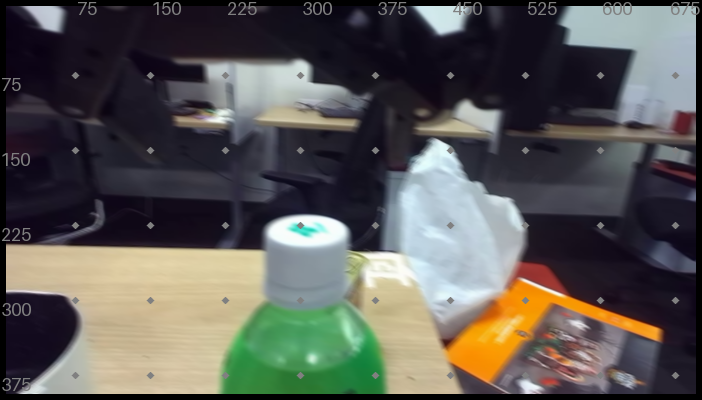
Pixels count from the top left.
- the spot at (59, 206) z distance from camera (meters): 1.50
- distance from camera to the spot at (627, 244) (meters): 2.66
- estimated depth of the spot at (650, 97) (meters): 2.48
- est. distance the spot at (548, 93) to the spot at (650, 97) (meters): 1.15
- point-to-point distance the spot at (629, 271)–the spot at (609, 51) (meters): 1.35
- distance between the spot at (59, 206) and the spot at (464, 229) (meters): 1.53
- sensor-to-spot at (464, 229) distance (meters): 0.74
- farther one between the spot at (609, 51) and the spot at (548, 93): spot at (609, 51)
